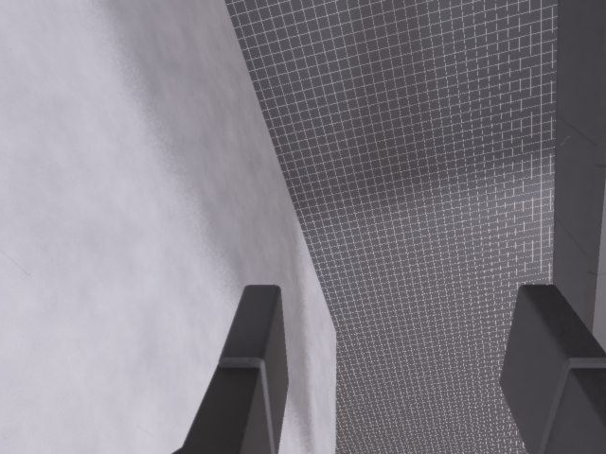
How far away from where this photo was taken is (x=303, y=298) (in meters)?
0.899

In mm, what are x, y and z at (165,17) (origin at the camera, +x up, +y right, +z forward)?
(240, -156, 522)

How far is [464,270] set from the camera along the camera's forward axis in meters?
1.044

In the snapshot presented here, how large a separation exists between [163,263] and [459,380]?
1.101 meters

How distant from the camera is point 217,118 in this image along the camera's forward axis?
0.622 metres

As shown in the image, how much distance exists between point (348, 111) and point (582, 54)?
0.775 meters

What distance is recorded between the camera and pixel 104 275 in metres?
0.329

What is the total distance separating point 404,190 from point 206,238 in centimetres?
55.2

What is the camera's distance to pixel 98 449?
0.290m

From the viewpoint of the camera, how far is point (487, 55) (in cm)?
78.7

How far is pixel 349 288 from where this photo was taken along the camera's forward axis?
1.095m

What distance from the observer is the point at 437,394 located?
128.8cm

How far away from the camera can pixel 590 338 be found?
0.217 ft

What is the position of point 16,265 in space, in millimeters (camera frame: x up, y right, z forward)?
(-21, -158, 260)

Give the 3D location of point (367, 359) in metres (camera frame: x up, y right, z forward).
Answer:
(-0.371, 0.183, 1.227)
